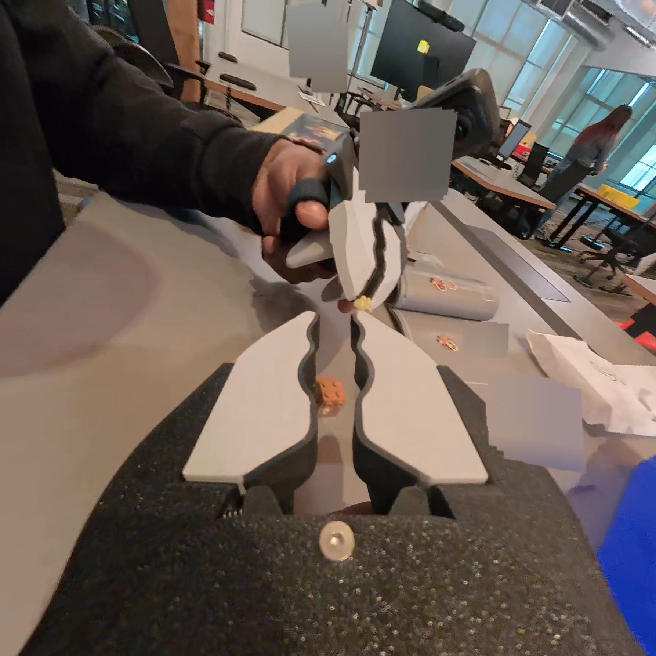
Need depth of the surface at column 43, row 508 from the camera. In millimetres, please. 132 mm
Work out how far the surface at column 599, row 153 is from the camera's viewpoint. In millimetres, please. 2644 mm
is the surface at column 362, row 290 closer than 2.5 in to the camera no
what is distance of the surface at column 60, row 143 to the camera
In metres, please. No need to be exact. 0.29 m
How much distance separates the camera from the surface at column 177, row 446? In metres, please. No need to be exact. 0.07 m
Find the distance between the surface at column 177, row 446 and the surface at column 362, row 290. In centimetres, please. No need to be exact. 11 cm
